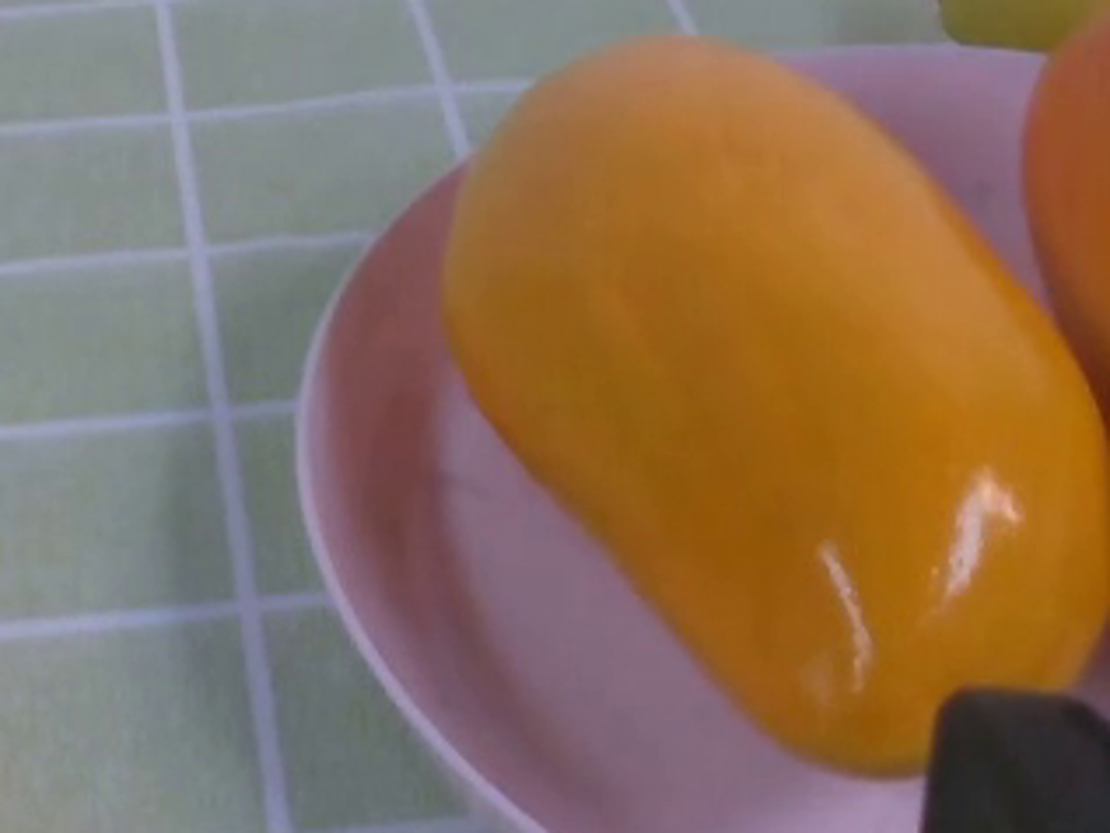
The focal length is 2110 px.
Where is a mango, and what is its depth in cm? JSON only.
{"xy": [737, 334], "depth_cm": 24.3}
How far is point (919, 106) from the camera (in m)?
0.342
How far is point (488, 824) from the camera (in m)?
0.258
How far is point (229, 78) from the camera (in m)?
0.383
